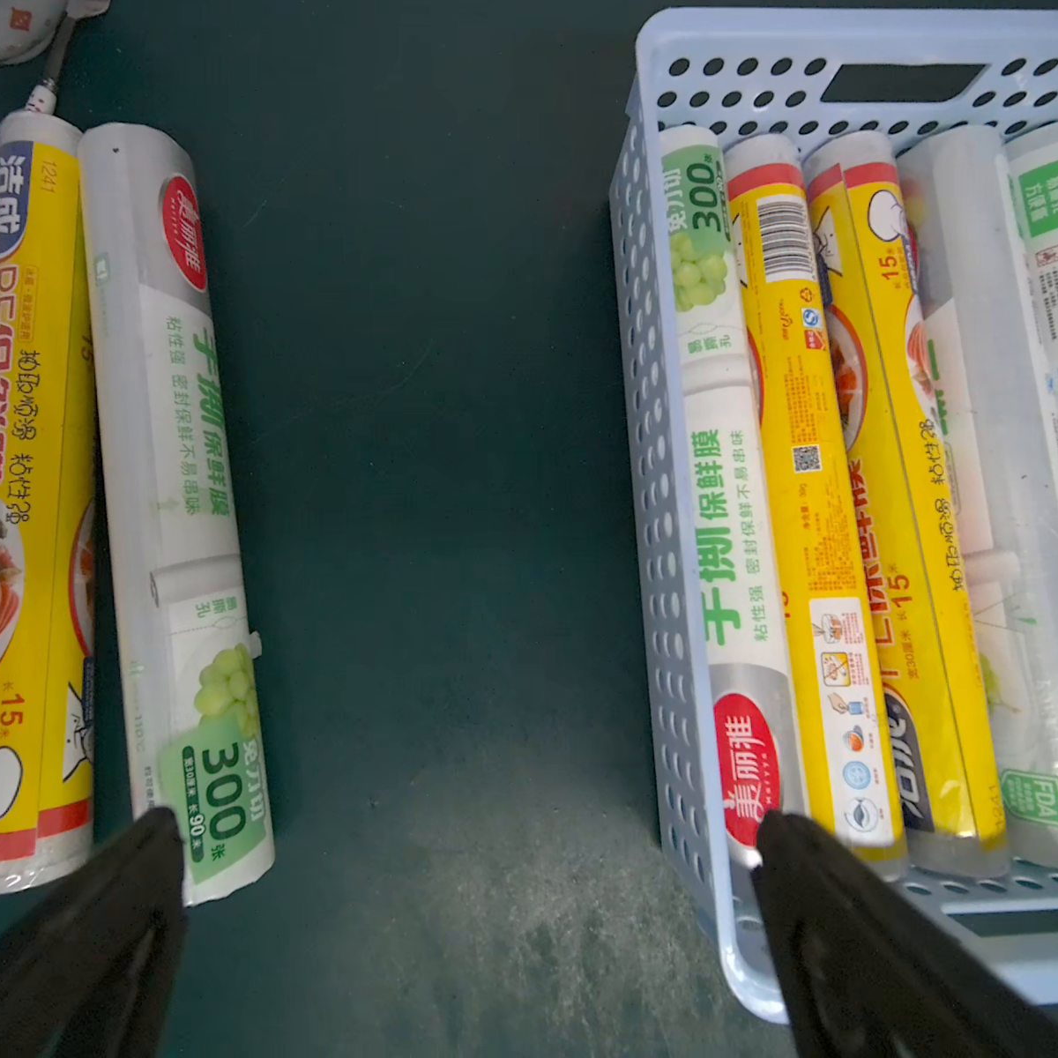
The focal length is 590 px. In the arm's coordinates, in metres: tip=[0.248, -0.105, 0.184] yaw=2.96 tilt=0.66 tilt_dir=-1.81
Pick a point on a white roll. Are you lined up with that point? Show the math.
White roll: at (180, 513)
Going straight down, the gripper lands at: (464, 712)
Error right in the image: about -0.112 m
Error up in the image: about 0.076 m
Image right, in the arm's axes = (cos(yaw), sin(yaw)) = (cos(2.96), sin(2.96)) = (-0.984, 0.181)
Image up, in the arm's axes = (-sin(yaw), cos(yaw)) = (-0.181, -0.984)
Move = error right * image right + error up * image up = -0.112 * (-0.984, 0.181) + 0.076 * (-0.181, -0.984) = (0.096, -0.095) m
Goal = tip + move = (0.248, -0.105) + (0.096, -0.095) = (0.344, -0.200) m
Length of the move = sqrt(0.096^2 + (-0.095)^2) = 0.135 m
Lined up (within 0.02 m)? 0.135 >= 0.02, so no
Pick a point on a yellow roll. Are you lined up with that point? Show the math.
Yellow roll: at (30, 513)
Going straight down, the gripper lands at: (464, 712)
Error right in the image: about -0.175 m
Error up in the image: about 0.078 m
Image right, in the arm's axes = (cos(yaw), sin(yaw)) = (cos(2.96), sin(2.96)) = (-0.984, 0.181)
Image up, in the arm's axes = (-sin(yaw), cos(yaw)) = (-0.181, -0.984)
Move = error right * image right + error up * image up = -0.175 * (-0.984, 0.181) + 0.078 * (-0.181, -0.984) = (0.158, -0.108) m
Goal = tip + move = (0.248, -0.105) + (0.158, -0.108) = (0.406, -0.213) m
Length of the move = sqrt(0.158^2 + (-0.108)^2) = 0.191 m
Lined up (within 0.02 m)? 0.191 >= 0.02, so no
